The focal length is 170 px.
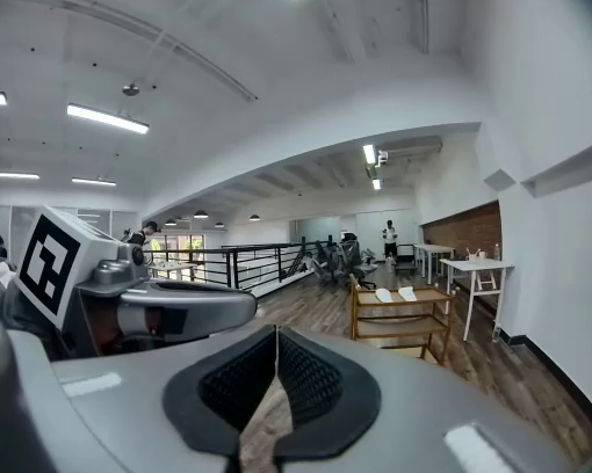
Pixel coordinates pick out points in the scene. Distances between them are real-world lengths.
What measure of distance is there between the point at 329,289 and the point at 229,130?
146.52 inches

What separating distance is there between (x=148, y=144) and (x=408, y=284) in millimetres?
6961

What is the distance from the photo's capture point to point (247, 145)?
248.6cm

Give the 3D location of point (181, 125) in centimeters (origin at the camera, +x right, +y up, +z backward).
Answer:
(-232.9, 234.8, -285.3)

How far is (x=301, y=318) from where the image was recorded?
2332mm

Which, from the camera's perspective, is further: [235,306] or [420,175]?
[420,175]

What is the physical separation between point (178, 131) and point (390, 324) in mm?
4772

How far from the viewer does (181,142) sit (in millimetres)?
3400

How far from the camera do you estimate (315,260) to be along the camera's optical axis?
4033mm

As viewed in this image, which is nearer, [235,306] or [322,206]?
[235,306]

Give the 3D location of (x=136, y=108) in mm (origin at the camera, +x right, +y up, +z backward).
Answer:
(-2837, 2395, -2004)

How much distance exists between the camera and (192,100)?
7.472ft

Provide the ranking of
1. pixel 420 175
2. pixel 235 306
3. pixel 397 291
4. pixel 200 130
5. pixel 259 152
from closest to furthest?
pixel 235 306, pixel 397 291, pixel 259 152, pixel 200 130, pixel 420 175

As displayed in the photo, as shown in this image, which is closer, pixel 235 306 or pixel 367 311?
pixel 235 306

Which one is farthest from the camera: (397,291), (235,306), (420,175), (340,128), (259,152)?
(420,175)

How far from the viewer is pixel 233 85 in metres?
2.025

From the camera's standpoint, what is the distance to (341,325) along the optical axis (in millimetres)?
2062

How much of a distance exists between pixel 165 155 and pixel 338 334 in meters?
5.592

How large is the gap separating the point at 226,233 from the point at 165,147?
3160mm

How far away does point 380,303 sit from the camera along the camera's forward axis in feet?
3.350

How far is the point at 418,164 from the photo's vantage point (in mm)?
4353

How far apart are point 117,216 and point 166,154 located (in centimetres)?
271.9

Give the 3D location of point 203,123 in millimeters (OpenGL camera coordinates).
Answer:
(-1843, 2350, -2944)
